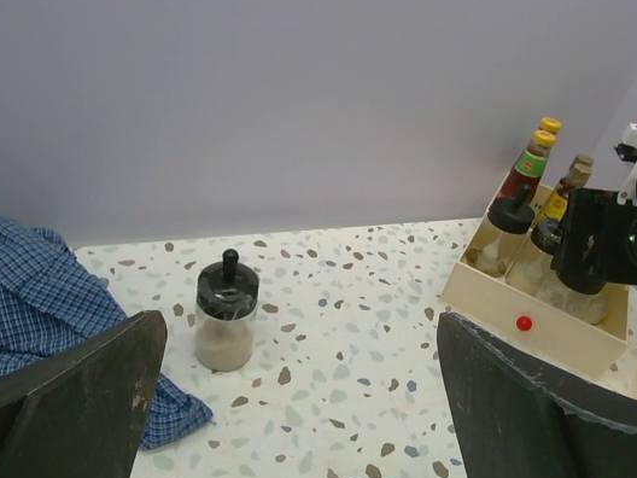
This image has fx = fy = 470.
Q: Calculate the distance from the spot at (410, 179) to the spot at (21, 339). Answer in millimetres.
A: 587 millimetres
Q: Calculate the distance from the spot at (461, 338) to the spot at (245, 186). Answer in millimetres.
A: 587 millimetres
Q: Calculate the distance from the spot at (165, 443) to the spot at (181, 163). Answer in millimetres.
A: 349 millimetres
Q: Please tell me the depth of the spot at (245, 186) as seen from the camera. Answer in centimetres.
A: 68.4 centimetres
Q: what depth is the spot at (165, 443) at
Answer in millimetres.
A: 436 millimetres
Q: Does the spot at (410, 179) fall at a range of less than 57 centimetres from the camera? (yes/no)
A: no
